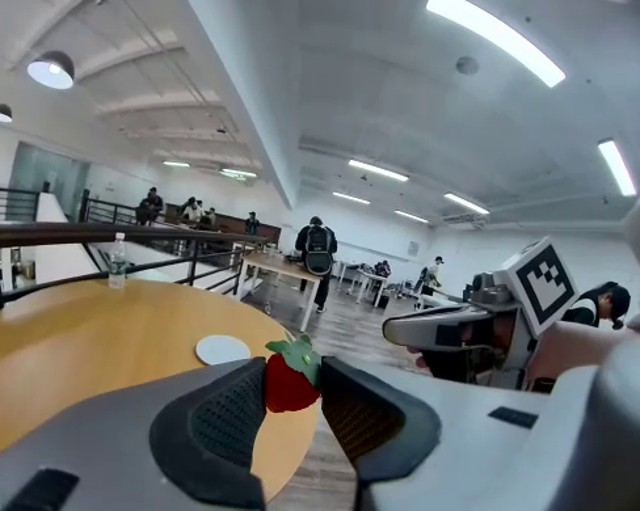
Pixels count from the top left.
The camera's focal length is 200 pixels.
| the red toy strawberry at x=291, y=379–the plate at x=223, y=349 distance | 0.53m. |
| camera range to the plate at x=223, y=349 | 0.50m. |
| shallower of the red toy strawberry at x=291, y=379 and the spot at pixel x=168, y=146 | The red toy strawberry at x=291, y=379. |
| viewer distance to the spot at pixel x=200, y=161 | 5.50m. |
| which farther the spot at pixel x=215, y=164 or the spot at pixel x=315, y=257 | The spot at pixel x=215, y=164. |
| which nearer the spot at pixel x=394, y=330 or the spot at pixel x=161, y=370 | The spot at pixel x=394, y=330. |
